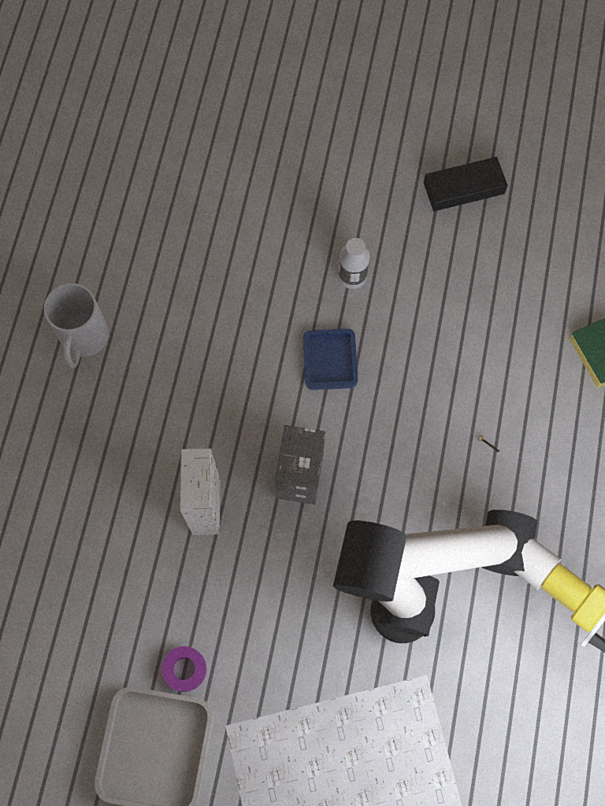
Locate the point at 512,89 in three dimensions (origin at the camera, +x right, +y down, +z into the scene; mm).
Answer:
(363, -543, 1806)

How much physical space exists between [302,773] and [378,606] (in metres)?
0.26

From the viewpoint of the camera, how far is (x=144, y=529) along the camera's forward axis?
1.57m

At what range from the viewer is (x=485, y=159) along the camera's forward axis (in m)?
1.73

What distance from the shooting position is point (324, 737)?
1478 mm

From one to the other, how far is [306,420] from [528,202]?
531mm

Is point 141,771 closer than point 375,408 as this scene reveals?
Yes

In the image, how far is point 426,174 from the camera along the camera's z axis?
172.0cm

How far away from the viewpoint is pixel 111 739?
147.4cm

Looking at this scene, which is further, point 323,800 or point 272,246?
point 272,246

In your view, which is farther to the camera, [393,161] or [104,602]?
[393,161]

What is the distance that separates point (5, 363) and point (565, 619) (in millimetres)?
943

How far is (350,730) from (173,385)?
583 millimetres

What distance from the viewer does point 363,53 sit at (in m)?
1.83

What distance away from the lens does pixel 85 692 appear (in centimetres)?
149.6

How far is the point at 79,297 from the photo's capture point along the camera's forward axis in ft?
5.30

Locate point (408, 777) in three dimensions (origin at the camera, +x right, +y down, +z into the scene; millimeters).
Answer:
(148, 525, 1462)
